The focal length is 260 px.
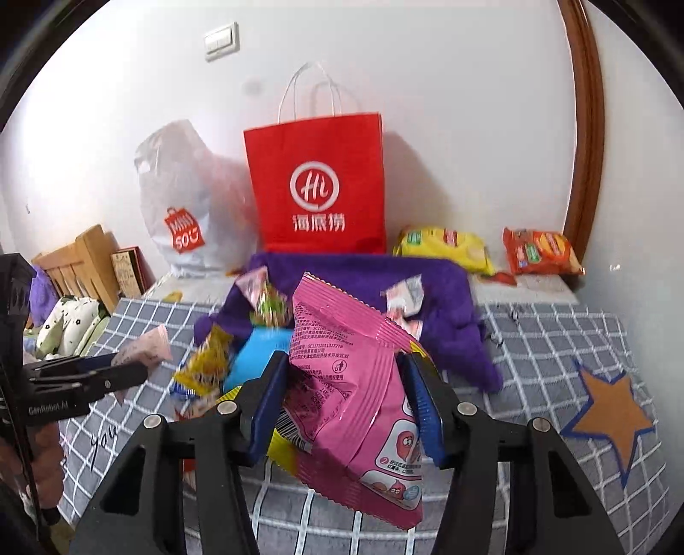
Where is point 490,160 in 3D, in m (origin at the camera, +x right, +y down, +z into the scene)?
(0.297, -0.271, 0.440)

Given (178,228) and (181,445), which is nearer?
(181,445)

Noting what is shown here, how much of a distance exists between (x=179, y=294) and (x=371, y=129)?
463 millimetres

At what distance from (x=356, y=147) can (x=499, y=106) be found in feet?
1.08

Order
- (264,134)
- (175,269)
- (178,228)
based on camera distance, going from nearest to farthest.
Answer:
(264,134) → (178,228) → (175,269)

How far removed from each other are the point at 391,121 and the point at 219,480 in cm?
55.0

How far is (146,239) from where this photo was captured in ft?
2.17

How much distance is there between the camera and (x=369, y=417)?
0.09m

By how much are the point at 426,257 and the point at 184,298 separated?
0.46 meters

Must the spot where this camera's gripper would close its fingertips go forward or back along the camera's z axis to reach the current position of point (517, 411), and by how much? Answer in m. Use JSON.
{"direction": "forward", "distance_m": 0.086}

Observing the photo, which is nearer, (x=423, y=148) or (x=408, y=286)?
(x=408, y=286)

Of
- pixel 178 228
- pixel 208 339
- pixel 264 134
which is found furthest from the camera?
pixel 178 228

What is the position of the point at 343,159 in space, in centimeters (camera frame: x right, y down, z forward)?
(-0.6, -20.7, 37.9)

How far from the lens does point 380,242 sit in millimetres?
453

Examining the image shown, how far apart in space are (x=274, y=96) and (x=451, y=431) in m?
0.59

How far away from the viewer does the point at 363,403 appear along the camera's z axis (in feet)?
0.31

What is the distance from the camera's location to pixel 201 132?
46.2 cm

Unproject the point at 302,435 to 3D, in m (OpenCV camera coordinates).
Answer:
(-0.019, 0.060, 0.095)

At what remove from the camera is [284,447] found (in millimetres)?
94

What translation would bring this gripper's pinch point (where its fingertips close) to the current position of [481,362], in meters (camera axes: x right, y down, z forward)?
(0.144, 0.042, 0.122)

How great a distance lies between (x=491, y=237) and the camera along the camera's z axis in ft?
1.73

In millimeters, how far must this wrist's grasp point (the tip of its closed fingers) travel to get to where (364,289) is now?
295

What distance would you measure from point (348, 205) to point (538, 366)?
14.82 inches

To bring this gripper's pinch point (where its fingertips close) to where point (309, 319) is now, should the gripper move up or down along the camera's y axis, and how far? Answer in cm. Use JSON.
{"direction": "up", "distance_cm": 2.2}

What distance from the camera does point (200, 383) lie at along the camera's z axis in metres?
0.24

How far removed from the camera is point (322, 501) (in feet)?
0.55

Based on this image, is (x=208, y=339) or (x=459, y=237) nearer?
(x=208, y=339)
